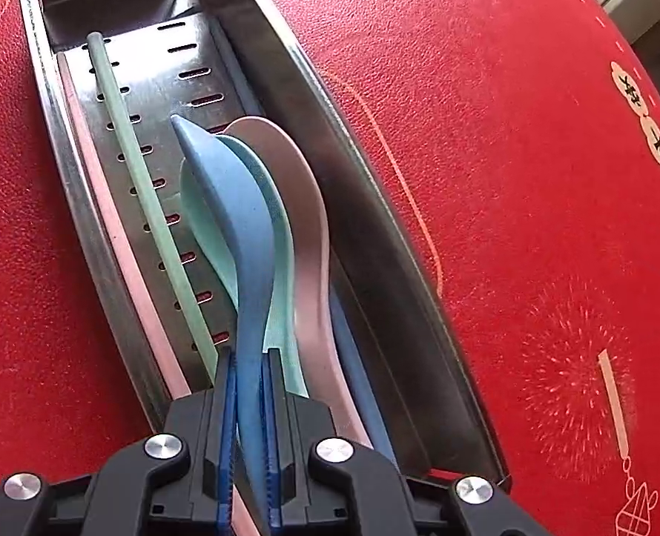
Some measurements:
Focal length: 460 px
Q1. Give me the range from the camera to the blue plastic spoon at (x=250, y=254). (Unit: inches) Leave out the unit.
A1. 4.4

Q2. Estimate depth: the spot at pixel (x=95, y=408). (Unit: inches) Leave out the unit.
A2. 5.4

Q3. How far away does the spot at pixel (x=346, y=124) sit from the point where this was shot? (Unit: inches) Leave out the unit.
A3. 6.0

